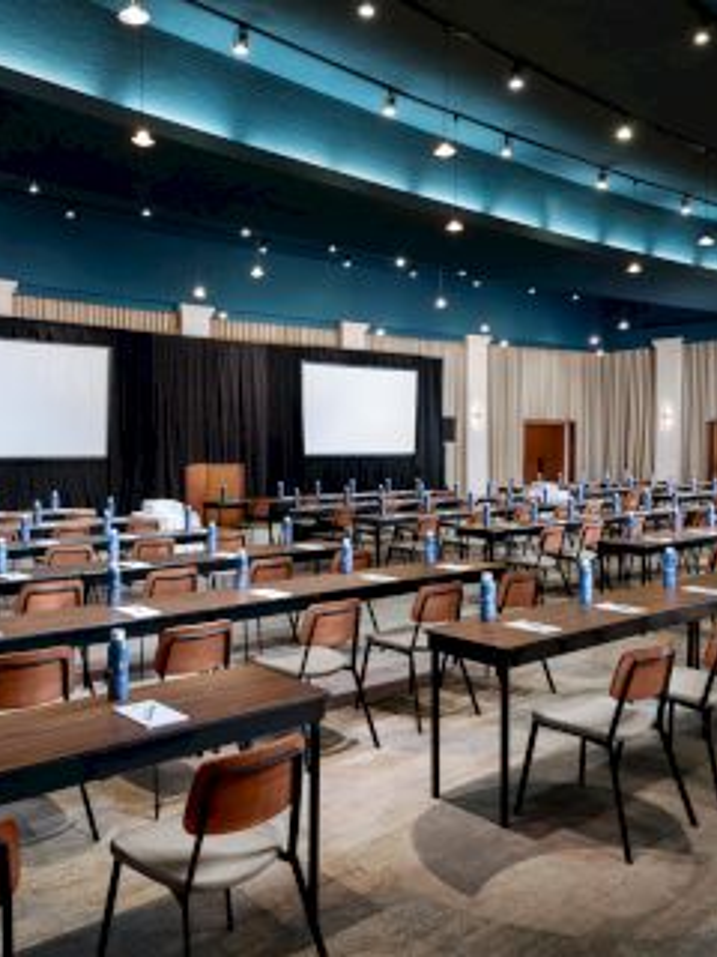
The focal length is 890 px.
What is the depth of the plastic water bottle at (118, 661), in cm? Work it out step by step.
Opposite edges: (118, 628), (119, 704)
True span: about 25.8 cm
Span in pixels = sqrt((119 - 118)^2 + (704 - 628)^2) = 76 px
Depth = focal length * true span / span in pixels = 890 * 25.8 / 76 = 302.1 cm
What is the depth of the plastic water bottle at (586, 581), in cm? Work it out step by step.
Opposite edges: (585, 551), (586, 605)
True span: about 28.9 cm
Span in pixels = sqrt((586 - 585)^2 + (605 - 551)^2) = 54 px
Depth = focal length * true span / span in pixels = 890 * 28.9 / 54 = 476.3 cm
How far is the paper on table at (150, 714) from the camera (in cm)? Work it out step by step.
Opposite edges: (114, 707), (187, 719)
True span: about 23.4 cm
Span in pixels = sqrt((187 - 114)^2 + (719 - 707)^2) = 74 px
Depth = focal length * true span / span in pixels = 890 * 23.4 / 74 = 281.4 cm
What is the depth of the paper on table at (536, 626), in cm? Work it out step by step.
Opposite edges: (505, 622), (559, 632)
True span: about 25.8 cm
Span in pixels = sqrt((559 - 505)^2 + (632 - 622)^2) = 55 px
Depth = focal length * true span / span in pixels = 890 * 25.8 / 55 = 417.5 cm
